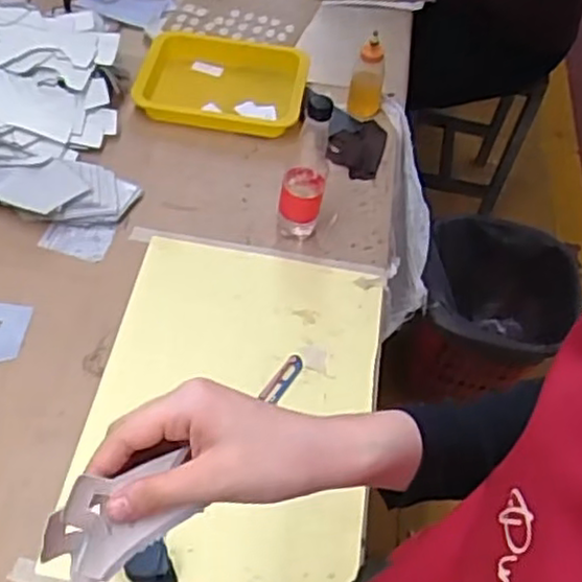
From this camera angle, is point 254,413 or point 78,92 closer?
point 254,413

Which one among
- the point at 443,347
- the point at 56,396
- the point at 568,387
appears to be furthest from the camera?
the point at 443,347

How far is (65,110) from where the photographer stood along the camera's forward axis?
1.02m

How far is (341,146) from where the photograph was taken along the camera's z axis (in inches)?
43.27

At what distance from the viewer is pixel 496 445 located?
0.44 m

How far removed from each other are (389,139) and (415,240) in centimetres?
19.7

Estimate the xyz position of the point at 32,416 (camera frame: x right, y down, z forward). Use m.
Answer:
(-0.283, 0.138, 0.800)

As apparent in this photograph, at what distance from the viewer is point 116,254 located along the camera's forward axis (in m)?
0.95

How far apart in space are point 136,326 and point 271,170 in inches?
12.58

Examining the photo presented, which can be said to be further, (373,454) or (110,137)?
(110,137)

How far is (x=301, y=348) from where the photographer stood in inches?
34.95

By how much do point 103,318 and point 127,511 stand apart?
540 mm

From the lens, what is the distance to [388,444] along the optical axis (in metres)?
0.40

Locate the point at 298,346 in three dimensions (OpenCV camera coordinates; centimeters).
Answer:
(0.9, 6.7, 89.0)

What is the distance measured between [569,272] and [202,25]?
3.090 feet

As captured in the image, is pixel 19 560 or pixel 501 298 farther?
pixel 501 298

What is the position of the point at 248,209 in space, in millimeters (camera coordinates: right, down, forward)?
(-59, -113, 1013)

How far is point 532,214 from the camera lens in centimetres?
217.9

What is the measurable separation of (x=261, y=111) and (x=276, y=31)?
300 mm

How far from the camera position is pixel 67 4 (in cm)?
134.3

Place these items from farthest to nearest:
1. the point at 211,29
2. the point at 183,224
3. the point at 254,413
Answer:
the point at 211,29, the point at 183,224, the point at 254,413

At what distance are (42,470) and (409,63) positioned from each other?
3.056 ft

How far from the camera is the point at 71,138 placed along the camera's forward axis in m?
1.02
